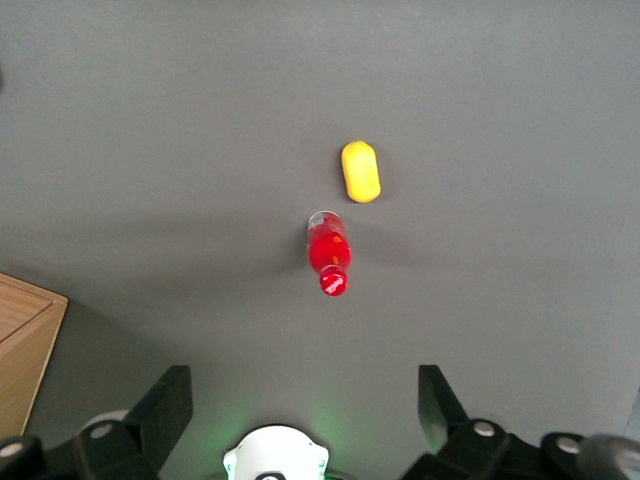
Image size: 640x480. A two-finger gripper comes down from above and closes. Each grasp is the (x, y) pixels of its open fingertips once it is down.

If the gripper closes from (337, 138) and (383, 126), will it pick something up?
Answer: No

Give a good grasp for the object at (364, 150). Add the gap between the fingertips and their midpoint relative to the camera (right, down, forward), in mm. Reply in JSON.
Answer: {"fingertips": [[336, 175], [381, 166]], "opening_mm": 62, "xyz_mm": [45, -93, 520]}

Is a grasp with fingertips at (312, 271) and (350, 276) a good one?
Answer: Yes

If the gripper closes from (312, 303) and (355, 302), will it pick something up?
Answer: No

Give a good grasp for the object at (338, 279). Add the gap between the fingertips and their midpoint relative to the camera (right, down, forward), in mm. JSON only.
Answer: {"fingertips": [[309, 277], [354, 269]], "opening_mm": 49, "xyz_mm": [7, 36, 416]}

